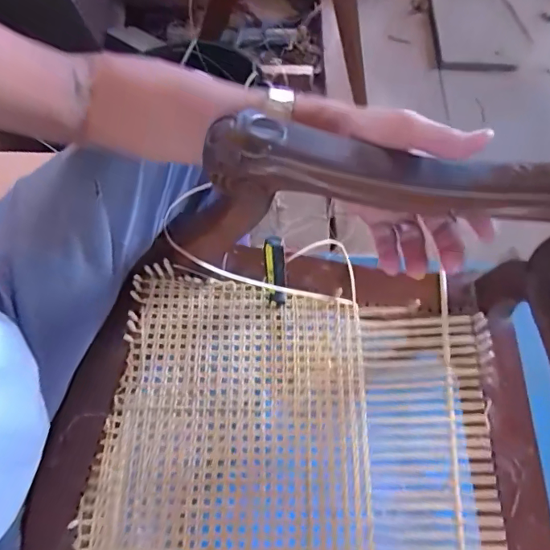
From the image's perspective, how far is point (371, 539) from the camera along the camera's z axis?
0.462 meters

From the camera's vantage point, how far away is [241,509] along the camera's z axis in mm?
472

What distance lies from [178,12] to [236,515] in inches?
49.13

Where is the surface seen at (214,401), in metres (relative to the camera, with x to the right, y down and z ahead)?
(-0.068, 0.142, 0.513)

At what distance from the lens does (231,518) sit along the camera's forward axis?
0.469 metres

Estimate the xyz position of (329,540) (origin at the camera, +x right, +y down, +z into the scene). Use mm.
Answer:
(55, 267, 460)

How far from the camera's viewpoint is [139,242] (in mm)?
511

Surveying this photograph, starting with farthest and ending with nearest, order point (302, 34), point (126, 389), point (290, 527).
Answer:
point (302, 34), point (126, 389), point (290, 527)

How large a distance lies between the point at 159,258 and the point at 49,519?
0.292 meters

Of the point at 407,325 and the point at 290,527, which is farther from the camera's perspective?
the point at 407,325

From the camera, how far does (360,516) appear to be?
46.8 centimetres

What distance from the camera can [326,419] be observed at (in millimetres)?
508

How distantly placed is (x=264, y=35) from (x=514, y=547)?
4.370 ft

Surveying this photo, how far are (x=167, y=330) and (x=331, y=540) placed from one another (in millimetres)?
284

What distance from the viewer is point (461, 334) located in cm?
54.5

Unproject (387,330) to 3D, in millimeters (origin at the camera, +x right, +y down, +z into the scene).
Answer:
(135, 67, 549)

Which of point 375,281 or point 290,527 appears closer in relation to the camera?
point 290,527

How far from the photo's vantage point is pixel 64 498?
47.3 centimetres

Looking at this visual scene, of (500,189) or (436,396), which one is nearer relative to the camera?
(500,189)

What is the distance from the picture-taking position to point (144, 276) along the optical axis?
544 mm

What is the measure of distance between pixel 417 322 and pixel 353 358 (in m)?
0.092

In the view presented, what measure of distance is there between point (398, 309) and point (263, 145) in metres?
0.311

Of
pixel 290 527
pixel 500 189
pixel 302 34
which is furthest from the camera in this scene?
pixel 302 34
